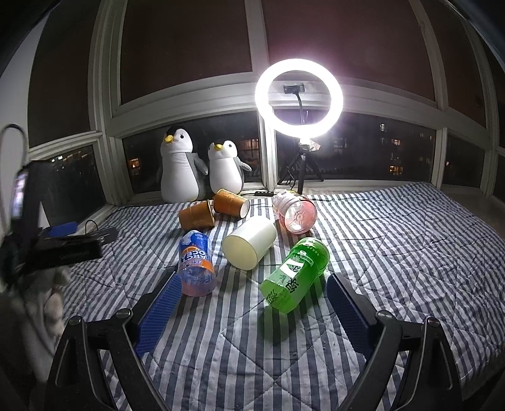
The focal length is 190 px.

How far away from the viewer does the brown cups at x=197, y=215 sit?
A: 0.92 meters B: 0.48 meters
B
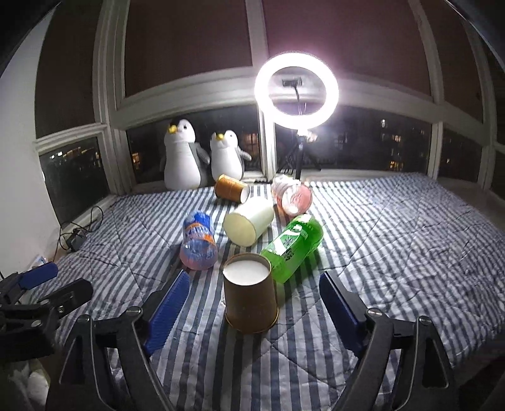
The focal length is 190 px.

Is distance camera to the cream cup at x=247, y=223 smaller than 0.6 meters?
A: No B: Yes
B
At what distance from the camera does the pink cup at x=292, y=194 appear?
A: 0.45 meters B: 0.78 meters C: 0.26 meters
A
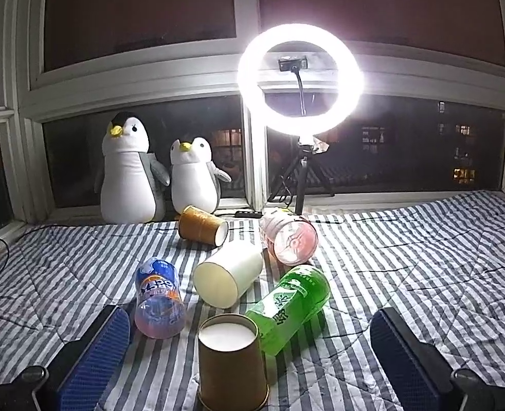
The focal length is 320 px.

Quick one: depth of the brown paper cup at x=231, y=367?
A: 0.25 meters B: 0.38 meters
A
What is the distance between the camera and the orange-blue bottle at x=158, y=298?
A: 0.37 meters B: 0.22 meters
A
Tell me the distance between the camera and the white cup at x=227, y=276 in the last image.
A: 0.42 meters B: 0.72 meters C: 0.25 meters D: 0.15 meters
A
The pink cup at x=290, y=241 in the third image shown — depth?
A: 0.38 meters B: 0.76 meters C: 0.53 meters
C
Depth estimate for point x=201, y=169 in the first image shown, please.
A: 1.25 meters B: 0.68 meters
B
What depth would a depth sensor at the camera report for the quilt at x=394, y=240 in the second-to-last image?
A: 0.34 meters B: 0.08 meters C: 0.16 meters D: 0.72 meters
A
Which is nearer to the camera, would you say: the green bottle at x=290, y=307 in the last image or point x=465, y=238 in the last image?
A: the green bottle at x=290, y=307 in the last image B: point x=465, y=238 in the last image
A
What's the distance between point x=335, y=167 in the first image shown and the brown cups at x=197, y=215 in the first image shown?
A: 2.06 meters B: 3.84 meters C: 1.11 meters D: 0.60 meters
D
